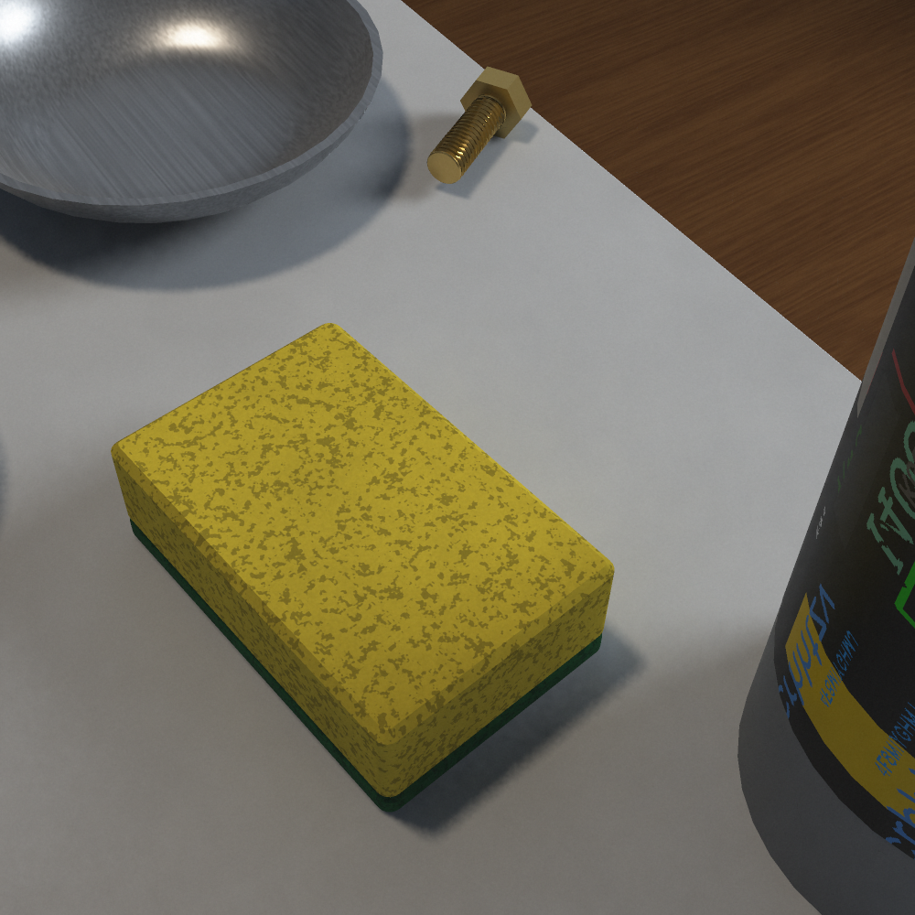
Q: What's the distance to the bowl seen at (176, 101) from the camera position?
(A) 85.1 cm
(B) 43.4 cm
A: B
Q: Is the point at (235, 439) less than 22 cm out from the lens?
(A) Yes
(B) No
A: B
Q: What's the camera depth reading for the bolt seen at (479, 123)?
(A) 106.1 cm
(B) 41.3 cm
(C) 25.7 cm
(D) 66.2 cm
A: B
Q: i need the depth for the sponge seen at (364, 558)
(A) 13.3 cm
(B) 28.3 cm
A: B
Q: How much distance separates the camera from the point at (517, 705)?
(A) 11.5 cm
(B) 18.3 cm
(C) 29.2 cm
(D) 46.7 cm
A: C
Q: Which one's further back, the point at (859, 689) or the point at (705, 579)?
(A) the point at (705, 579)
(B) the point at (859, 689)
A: A
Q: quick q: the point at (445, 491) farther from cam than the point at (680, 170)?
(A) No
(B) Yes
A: A
